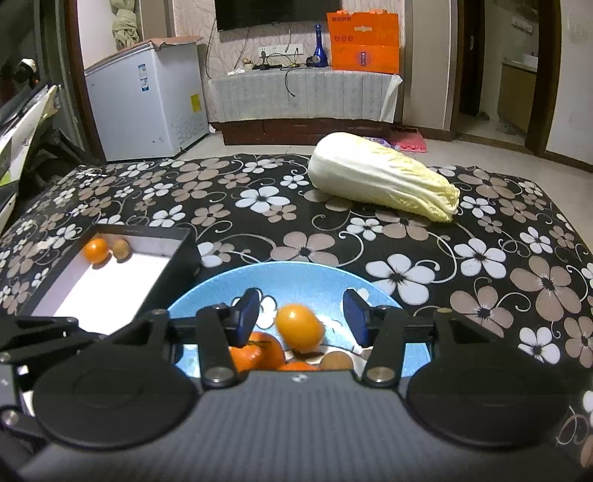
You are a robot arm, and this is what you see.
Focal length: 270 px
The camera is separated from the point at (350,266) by 0.9 ft.
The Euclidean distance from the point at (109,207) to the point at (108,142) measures 6.4 ft.
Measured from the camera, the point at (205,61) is 6.1 ft away.
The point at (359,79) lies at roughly 4.6 ft from the camera.
